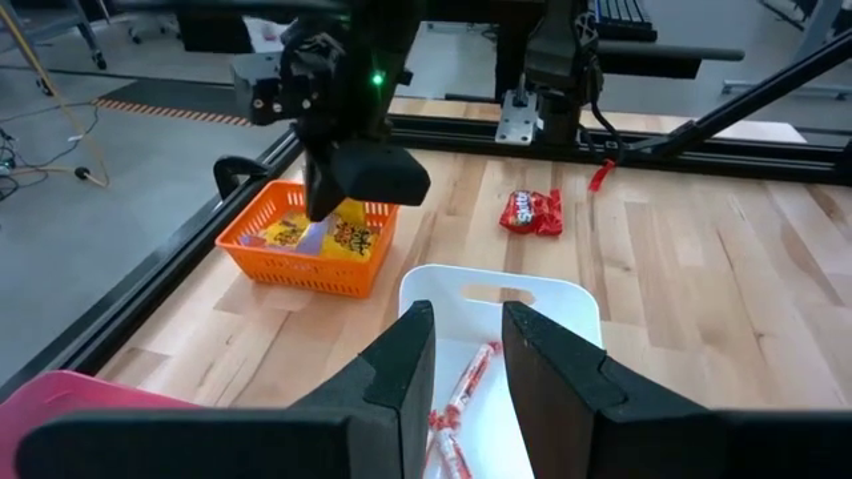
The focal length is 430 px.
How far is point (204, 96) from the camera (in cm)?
304.2
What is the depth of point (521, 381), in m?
0.089
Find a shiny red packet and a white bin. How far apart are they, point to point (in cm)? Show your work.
Shiny red packet: at (530, 214), depth: about 47.4 cm
White bin: at (469, 318), depth: about 34.6 cm
Offset in the image plane: about 12.1 cm
Depth offset = 47.4 - 34.6 = 12.8 cm
Distance = sqrt(offset in the image plane^2 + depth offset^2) = sqrt(12.1^2 + 12.8^2) = 17.6 cm
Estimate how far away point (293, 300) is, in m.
0.412
